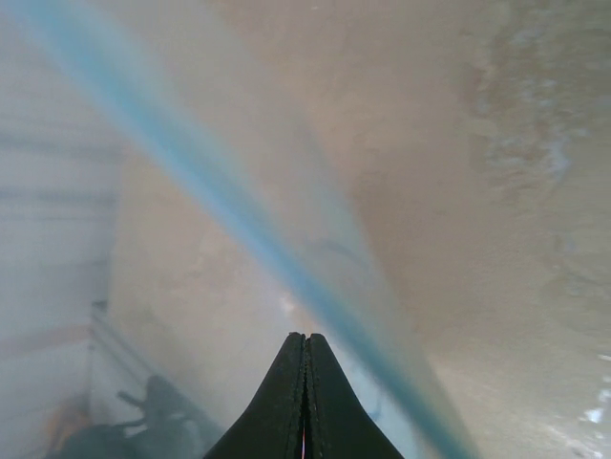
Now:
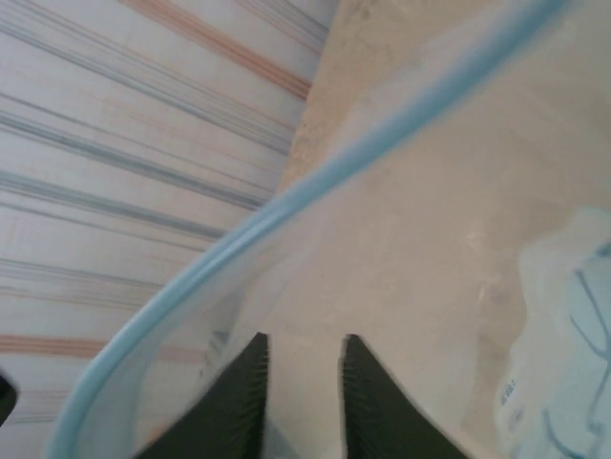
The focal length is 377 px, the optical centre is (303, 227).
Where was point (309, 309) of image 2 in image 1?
[178, 258]
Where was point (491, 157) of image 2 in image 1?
[321, 60]
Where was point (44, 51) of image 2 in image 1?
out of view
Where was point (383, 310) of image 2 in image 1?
[245, 245]
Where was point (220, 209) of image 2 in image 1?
[57, 167]
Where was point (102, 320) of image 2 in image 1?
out of view
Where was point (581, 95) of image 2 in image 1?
out of view
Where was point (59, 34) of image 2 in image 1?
out of view
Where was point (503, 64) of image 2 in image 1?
out of view
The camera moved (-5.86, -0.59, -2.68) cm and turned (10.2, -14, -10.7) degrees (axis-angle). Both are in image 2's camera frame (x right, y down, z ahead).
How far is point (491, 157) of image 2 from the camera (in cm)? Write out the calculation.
In image 1: (321, 60)
Lens distortion: small
Corrected for the turn = (321, 60) rotated by (-10.2, 14, 10.7) degrees = (437, 143)
Shift in x = 437 - 491 = -54 px
Pixels from centre = 437 - 303 = 134 px
Depth = (focal length * move right - pixels from centre * move ahead) / shift = (377 * (-5.86) - 134 * (-2.68)) / (-54) = (-2209.22 - (-359.12)) / (-54) = -1850.1 / (-54) = 34.3 cm
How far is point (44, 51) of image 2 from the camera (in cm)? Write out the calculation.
In image 1: out of view, so can't triangulate
Depth by eye ≈ 48.3 cm
